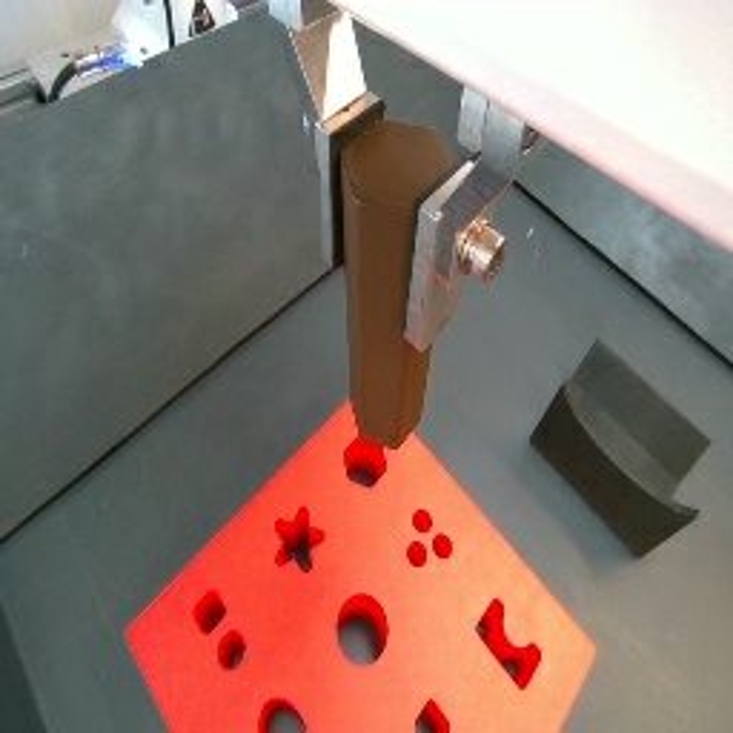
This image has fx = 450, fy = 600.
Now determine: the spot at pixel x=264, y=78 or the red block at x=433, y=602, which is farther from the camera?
the spot at pixel x=264, y=78

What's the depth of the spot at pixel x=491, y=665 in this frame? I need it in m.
0.301 m

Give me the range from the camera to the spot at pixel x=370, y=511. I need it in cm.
34.4 cm

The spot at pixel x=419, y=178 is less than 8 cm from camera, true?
no

